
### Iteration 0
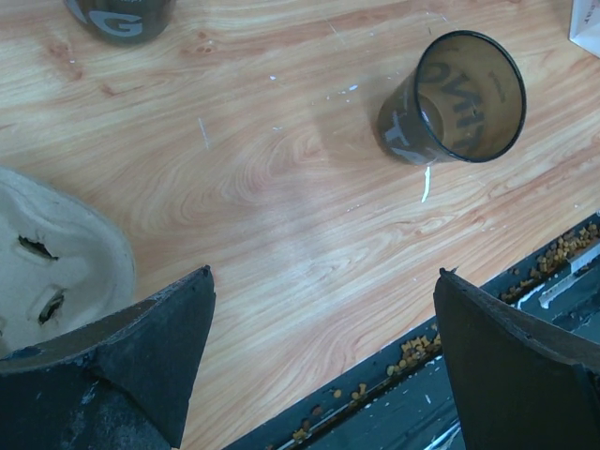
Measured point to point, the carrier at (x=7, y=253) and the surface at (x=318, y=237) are 0.196 meters apart.

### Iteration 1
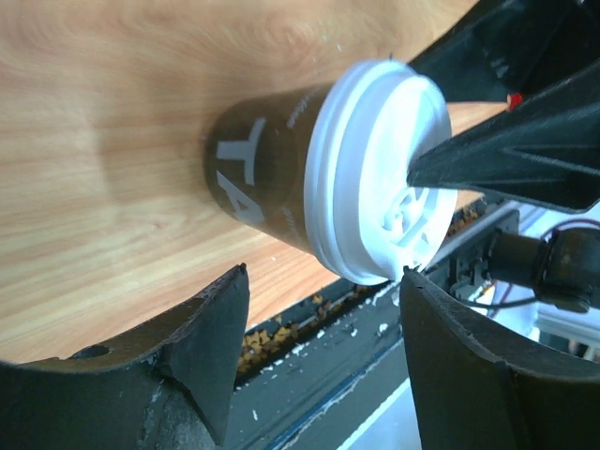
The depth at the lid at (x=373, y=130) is 0.129 meters.
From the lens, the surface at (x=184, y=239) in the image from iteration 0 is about 0.289 meters away.
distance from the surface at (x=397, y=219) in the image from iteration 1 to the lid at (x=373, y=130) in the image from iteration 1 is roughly 0.041 meters
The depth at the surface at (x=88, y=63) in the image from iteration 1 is 0.166 meters.
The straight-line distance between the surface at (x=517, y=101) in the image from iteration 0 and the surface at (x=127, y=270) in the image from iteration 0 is 0.269 meters.
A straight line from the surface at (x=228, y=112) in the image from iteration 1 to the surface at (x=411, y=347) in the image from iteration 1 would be 0.148 meters long.
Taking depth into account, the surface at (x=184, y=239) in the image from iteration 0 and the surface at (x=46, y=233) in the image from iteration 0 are 0.095 meters apart.
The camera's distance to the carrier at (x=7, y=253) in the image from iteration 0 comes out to 0.219 meters.
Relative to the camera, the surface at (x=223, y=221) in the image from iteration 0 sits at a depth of 0.298 meters.
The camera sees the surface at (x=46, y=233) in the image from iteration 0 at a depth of 0.204 meters.
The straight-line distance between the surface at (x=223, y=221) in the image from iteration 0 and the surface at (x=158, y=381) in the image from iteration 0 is 0.203 meters.
